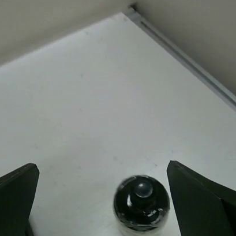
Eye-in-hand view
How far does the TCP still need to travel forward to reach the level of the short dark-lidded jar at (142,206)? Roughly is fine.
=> about 6 mm
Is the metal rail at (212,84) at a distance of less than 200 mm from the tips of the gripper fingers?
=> no
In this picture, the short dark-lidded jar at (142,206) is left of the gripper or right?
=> right
